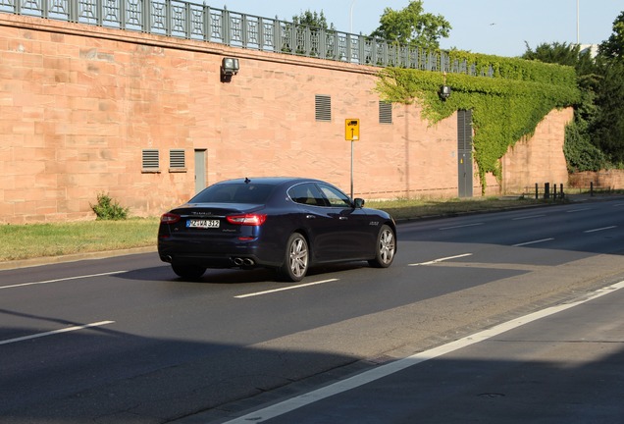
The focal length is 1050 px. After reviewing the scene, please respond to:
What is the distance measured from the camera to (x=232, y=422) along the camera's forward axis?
6.68m

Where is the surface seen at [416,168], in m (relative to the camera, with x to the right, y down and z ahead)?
(4.76, -1.99, 47.62)

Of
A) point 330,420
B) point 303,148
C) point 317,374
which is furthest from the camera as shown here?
point 303,148

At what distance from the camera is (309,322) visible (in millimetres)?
11297

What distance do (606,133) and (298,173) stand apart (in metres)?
29.7

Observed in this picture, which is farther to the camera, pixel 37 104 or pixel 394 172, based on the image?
pixel 394 172

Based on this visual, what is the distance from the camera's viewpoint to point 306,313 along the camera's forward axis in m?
12.0

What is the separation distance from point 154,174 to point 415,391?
26.7 meters

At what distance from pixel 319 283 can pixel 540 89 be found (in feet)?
149

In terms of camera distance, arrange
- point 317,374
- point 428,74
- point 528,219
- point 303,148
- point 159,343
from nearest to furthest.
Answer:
point 317,374, point 159,343, point 528,219, point 303,148, point 428,74

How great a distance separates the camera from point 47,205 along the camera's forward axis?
29766mm

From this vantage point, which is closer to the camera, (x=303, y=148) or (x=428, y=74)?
(x=303, y=148)

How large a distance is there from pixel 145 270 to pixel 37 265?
3.02 m

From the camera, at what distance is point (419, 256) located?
65.3ft

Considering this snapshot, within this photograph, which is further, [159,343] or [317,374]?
[159,343]

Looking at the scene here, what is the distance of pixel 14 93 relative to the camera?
28625 mm

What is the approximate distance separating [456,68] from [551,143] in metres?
12.0

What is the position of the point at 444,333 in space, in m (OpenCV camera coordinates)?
(1.31, 1.19, 10.32)

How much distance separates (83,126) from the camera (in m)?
30.8

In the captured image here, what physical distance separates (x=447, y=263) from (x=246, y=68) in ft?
66.1

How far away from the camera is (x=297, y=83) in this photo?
39.7 meters

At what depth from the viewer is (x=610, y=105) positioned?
63.1 meters

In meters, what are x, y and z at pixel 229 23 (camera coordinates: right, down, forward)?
(-2.86, -6.52, 36.12)
